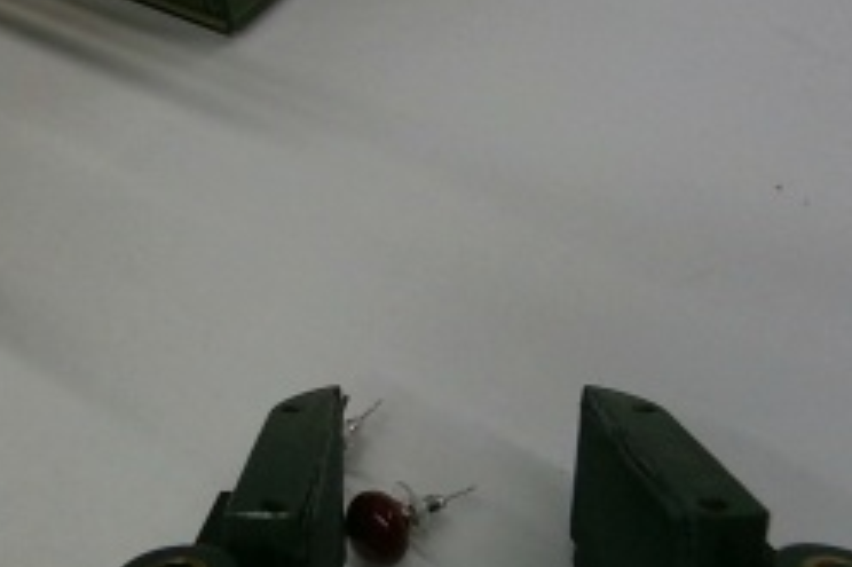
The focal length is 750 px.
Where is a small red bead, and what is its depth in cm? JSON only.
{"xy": [376, 524], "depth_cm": 11.1}
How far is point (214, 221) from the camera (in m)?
0.154
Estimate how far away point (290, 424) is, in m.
0.088
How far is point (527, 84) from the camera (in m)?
0.168
